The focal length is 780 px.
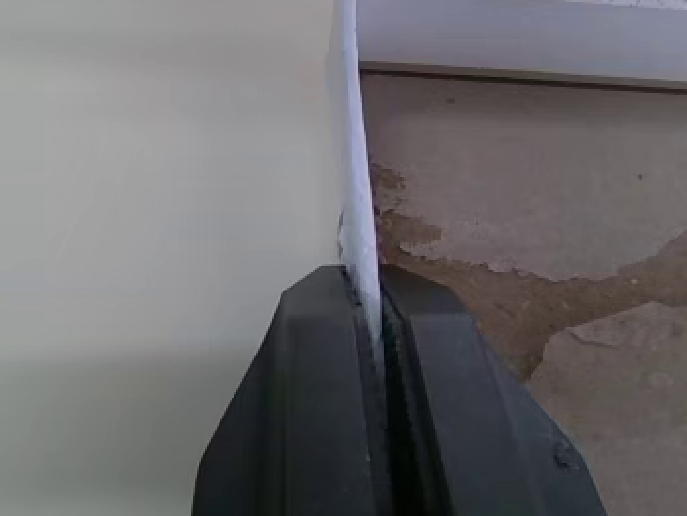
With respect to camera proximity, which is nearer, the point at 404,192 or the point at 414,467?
the point at 414,467

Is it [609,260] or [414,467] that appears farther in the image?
[609,260]

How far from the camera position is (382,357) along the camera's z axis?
76 millimetres

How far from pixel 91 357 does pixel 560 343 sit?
0.06 m

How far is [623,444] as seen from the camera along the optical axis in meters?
0.11

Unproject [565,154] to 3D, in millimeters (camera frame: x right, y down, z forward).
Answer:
(34, -16, 121)

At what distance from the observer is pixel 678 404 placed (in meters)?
0.11

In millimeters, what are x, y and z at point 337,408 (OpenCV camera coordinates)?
(-1, 13, 66)

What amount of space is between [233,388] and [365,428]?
0.123 feet

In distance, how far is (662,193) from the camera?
0.12 metres

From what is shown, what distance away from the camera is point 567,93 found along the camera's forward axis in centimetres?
12.5

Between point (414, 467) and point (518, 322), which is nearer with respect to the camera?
point (414, 467)

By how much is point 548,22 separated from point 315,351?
0.215 feet

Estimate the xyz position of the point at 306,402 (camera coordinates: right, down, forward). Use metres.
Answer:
(-0.003, 0.012, 0.066)

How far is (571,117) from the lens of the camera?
123 millimetres

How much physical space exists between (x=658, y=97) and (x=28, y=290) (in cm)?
10.1

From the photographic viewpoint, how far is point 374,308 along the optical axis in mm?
80

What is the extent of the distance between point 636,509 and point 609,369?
0.061ft

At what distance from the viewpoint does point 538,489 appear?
2.46 inches

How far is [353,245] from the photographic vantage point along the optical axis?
0.09 metres
